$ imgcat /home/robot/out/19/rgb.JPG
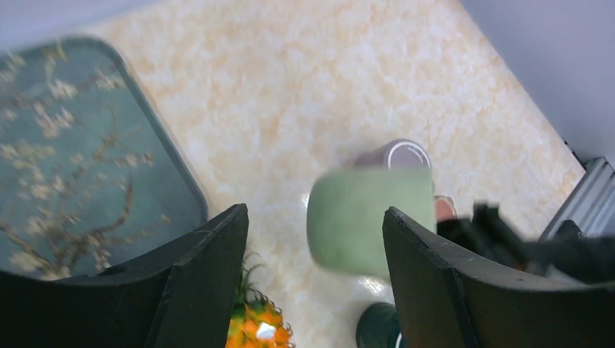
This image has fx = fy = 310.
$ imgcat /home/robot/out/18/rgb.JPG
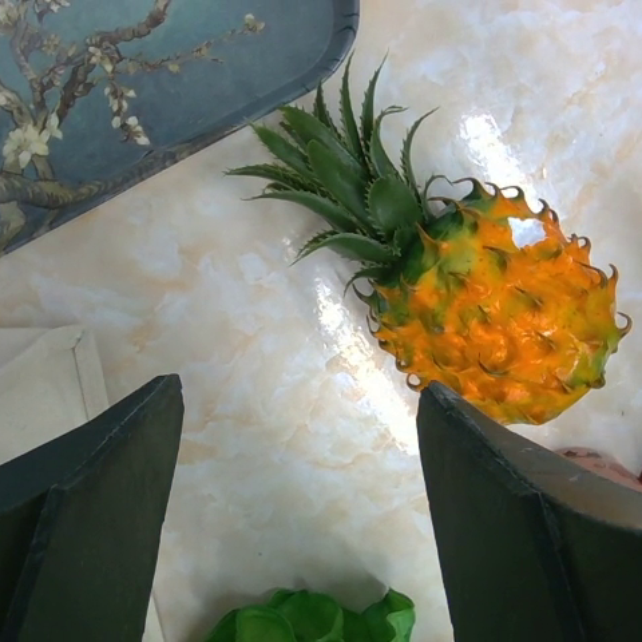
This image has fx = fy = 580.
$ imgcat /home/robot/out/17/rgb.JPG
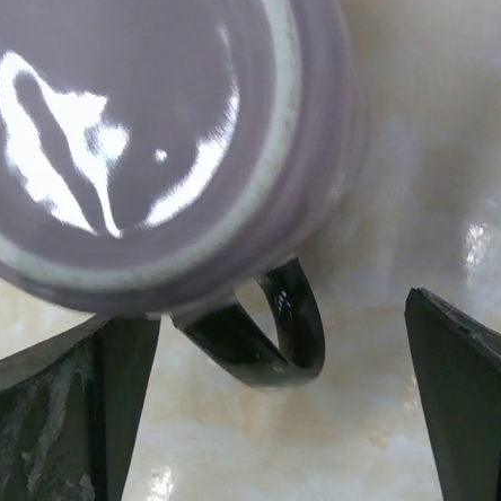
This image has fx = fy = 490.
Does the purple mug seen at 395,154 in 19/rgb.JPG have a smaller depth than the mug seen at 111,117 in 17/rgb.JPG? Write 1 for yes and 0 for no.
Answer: 0
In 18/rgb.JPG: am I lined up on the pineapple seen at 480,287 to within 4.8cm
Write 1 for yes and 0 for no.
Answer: 0
